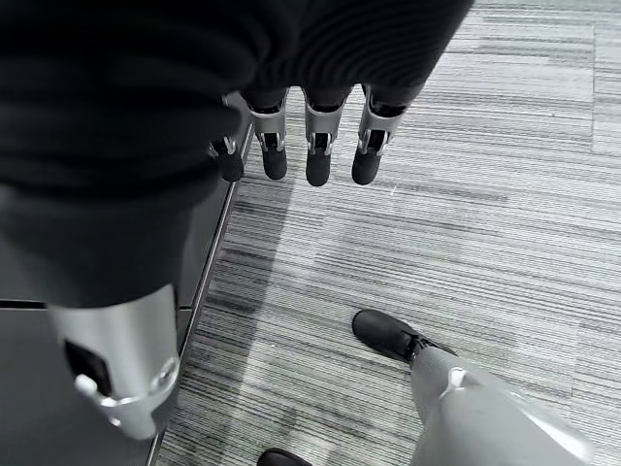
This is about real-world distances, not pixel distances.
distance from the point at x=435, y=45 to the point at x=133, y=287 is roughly 9 cm
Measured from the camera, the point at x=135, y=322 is 7 cm away.
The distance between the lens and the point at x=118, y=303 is 6 cm.
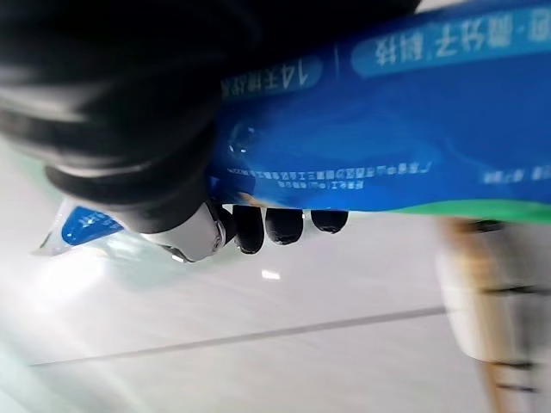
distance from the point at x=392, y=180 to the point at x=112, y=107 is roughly 7 cm
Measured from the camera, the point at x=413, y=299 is 46 cm away.
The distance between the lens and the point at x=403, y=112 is 6 cm.
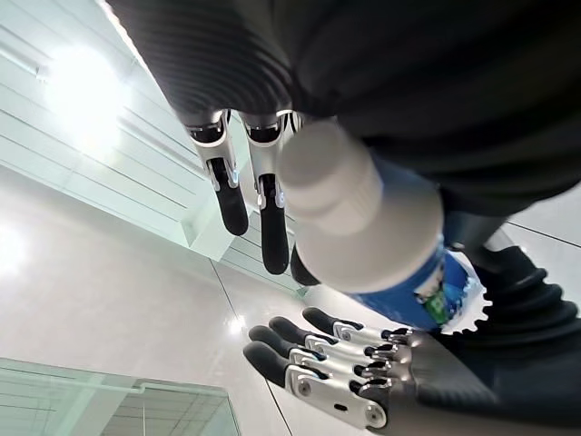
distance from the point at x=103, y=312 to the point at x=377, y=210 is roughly 119 cm
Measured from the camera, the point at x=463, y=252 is 13 cm away.
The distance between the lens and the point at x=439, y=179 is 7 cm.
